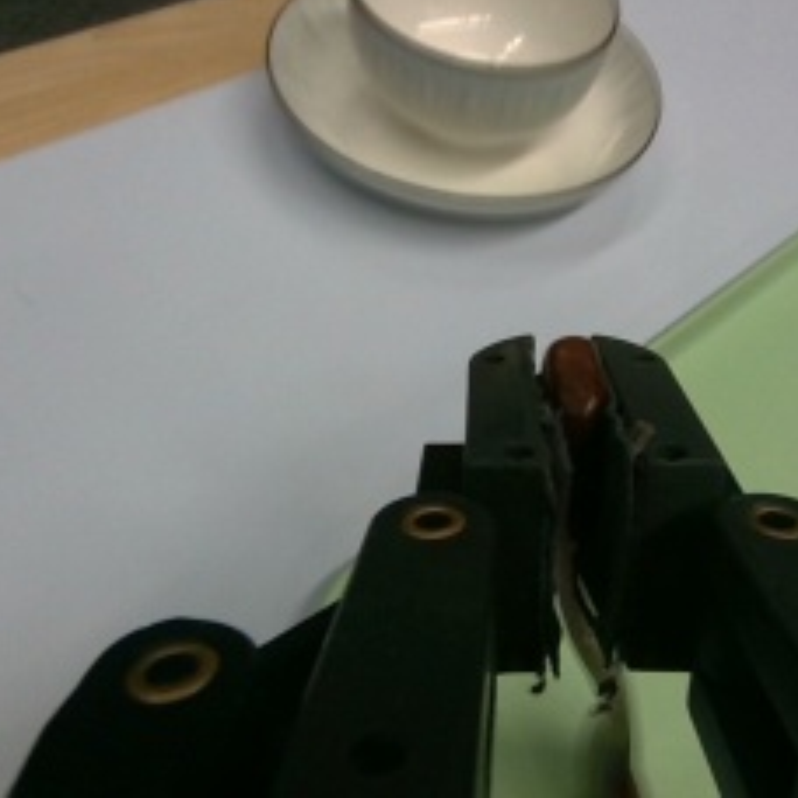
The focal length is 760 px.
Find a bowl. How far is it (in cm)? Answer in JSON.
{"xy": [481, 33], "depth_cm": 35.8}
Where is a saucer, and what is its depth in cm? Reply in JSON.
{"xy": [456, 180], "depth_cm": 33.2}
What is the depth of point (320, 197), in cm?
33.2
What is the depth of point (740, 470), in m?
0.29
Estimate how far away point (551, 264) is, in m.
0.33
